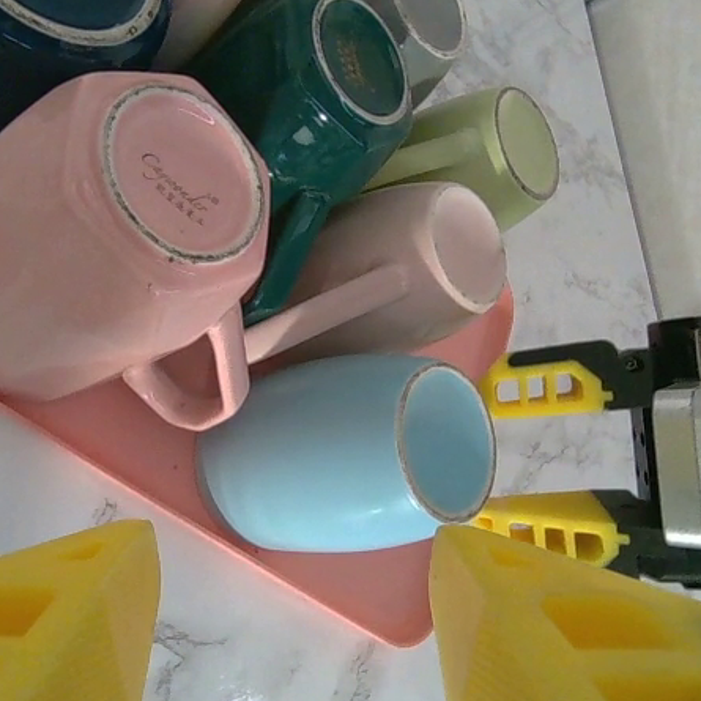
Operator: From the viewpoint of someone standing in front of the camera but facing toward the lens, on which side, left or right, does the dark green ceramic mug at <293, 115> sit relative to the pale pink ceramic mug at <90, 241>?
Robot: left
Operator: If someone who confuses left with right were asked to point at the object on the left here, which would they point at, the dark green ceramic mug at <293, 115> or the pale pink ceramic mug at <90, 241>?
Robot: the dark green ceramic mug
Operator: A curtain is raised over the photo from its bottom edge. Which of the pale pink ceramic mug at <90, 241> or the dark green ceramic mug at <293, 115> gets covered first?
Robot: the pale pink ceramic mug
